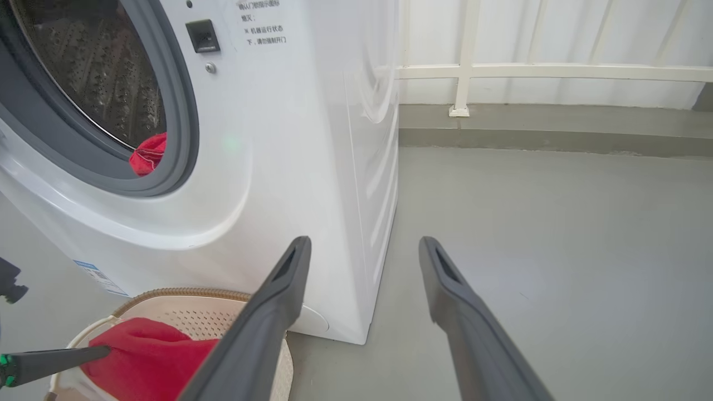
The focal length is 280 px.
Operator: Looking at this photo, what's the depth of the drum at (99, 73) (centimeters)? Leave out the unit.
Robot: 42.8
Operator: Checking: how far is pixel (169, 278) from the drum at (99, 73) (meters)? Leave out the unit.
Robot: 0.354
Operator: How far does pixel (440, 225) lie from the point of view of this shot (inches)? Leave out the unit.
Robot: 24.6
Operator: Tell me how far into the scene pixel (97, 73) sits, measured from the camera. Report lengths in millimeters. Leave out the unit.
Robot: 424
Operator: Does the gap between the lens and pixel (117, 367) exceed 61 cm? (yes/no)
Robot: no
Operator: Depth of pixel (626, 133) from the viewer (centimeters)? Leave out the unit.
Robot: 73.5
